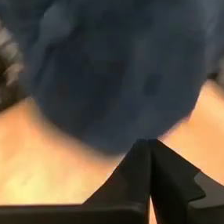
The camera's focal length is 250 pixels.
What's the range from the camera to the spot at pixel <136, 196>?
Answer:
Somewhere near 6.1 centimeters.
